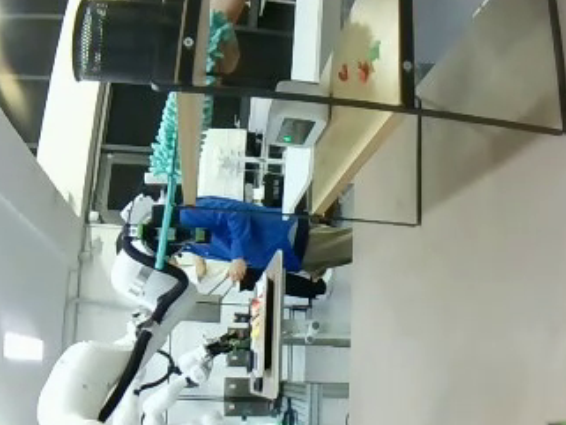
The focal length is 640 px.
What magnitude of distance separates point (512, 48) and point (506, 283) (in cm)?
25.5

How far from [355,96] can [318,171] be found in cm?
20.3

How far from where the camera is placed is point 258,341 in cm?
249.0

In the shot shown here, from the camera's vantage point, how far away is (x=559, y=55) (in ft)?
1.78

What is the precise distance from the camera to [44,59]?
5.17 m

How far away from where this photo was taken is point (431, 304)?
33.07 inches

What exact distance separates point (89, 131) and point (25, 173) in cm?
110.8

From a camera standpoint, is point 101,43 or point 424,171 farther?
point 424,171

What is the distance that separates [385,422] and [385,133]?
59.9 centimetres

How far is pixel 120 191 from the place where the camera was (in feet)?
16.63

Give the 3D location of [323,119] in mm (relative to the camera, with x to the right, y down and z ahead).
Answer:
(51, -120, 804)

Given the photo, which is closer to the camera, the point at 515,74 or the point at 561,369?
the point at 561,369

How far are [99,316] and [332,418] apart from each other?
282.9cm

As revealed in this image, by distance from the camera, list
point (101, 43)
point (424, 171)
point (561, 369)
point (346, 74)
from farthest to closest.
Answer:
point (424, 171) > point (346, 74) > point (101, 43) > point (561, 369)

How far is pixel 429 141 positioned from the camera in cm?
89.7

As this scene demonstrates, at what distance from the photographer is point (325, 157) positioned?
0.80 m

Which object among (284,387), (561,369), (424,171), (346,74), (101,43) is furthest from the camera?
(284,387)

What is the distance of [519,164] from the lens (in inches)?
24.31

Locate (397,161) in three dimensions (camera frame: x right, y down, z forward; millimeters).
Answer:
(189, -86, 1043)

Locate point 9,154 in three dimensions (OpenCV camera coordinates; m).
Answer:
(-1.722, -0.388, 3.748)

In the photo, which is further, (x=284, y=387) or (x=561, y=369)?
(x=284, y=387)

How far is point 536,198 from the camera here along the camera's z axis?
22.62 inches

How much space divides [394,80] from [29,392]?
431.8 cm
